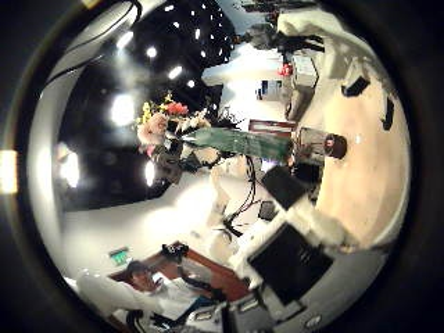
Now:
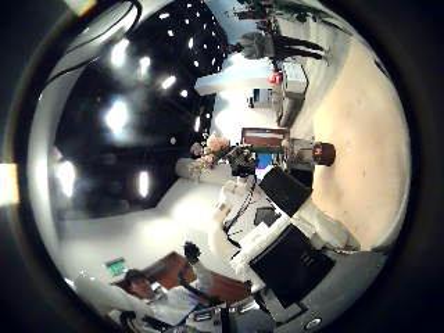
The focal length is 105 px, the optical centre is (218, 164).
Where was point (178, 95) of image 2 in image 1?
[184, 85]
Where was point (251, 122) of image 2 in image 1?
[259, 114]
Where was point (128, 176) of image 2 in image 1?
[133, 167]
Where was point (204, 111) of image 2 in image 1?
[211, 103]
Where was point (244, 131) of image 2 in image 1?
[252, 123]
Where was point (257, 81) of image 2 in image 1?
[266, 72]
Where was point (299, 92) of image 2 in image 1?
[308, 85]
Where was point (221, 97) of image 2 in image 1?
[228, 89]
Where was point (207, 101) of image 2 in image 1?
[214, 93]
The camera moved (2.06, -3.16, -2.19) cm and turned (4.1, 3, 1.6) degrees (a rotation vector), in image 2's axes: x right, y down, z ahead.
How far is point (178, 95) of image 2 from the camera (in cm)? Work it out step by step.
Same point in image 1: (184, 85)
Lens distortion: too large to triangulate
Depth by eye: about 356.8 cm
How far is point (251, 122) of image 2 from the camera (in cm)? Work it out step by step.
Same point in image 1: (259, 114)
Lens distortion: too large to triangulate
Depth by eye: about 418.2 cm
